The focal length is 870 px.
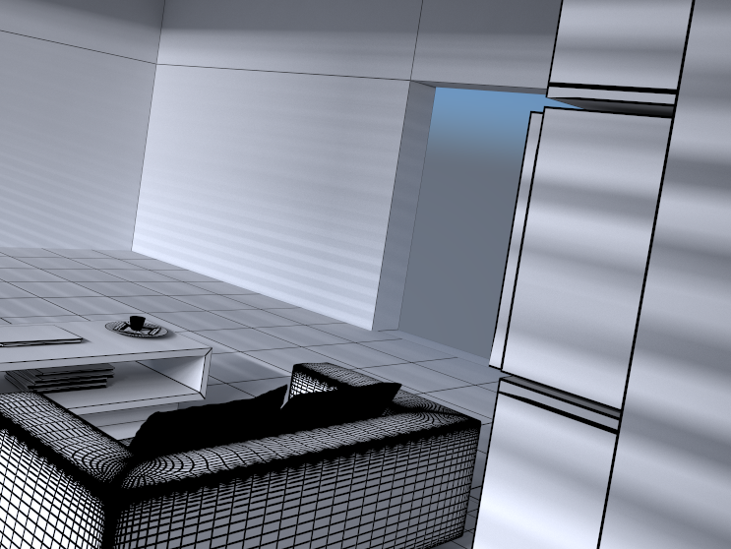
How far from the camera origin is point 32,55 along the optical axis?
890 centimetres

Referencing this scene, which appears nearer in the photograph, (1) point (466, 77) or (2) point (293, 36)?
(1) point (466, 77)

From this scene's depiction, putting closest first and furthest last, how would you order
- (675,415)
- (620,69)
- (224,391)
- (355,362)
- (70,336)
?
(675,415) → (620,69) → (70,336) → (224,391) → (355,362)

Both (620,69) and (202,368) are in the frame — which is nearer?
(620,69)

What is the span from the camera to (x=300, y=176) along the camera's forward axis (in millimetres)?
8337

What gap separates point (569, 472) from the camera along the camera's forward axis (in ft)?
4.16

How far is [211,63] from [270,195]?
70.7 inches

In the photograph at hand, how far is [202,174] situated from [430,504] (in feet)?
22.0

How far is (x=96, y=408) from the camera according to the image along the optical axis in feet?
13.6

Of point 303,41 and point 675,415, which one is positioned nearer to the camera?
point 675,415

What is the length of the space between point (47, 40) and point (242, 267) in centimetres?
317

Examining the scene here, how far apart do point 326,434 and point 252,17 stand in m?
6.75

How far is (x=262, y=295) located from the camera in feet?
28.3

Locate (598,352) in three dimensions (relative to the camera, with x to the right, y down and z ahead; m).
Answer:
(0.33, 0.11, 1.23)

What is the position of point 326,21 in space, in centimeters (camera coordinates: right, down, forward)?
(-37, -241, 811)

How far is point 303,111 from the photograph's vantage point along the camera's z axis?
831 centimetres

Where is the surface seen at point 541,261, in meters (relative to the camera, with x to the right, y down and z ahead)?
(0.26, -0.02, 1.29)

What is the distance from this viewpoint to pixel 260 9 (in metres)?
8.75

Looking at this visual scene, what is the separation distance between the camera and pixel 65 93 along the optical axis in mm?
9253

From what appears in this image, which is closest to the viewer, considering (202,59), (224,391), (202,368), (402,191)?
(202,368)

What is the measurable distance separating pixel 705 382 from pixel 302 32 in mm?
7847

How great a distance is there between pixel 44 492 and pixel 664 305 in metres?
2.02

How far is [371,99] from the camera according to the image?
7720 mm
